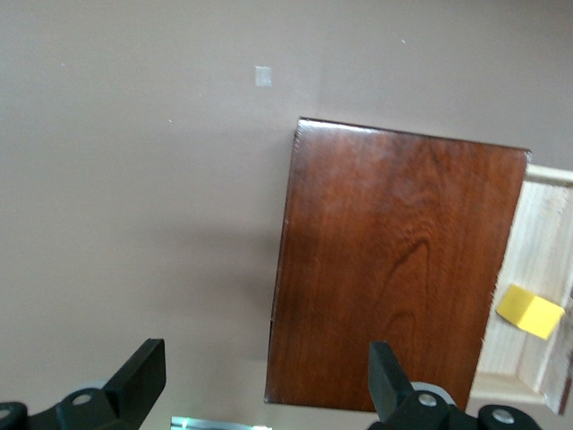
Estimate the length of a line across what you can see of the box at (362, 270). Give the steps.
Real size ≈ 25.6 cm
Edges: (278, 259), (494, 289)
Size in the image = √((494 − 278)² + (289 − 259)²) = 218 px
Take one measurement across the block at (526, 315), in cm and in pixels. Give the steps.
Real size ≈ 5.2 cm
Edges: (520, 329), (537, 295)
Size in the image = √((537 − 520)² + (329 − 295)²) = 38 px
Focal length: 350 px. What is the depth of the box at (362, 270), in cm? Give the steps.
Distance = focal length × real size ÷ size in the image = 350 × 25.6 ÷ 218 = 41.1 cm
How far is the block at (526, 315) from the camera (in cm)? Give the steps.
Distance = focal length × real size ÷ size in the image = 350 × 5.2 ÷ 38 = 47.9 cm
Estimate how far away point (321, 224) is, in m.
0.39
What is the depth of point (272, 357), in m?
0.41
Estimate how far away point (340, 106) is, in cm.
56.6
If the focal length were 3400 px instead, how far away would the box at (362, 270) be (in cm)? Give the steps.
Distance = focal length × real size ÷ size in the image = 3400 × 25.6 ÷ 218 = 399.3 cm
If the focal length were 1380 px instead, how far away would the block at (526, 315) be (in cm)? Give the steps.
Distance = focal length × real size ÷ size in the image = 1380 × 5.2 ÷ 38 = 188.8 cm
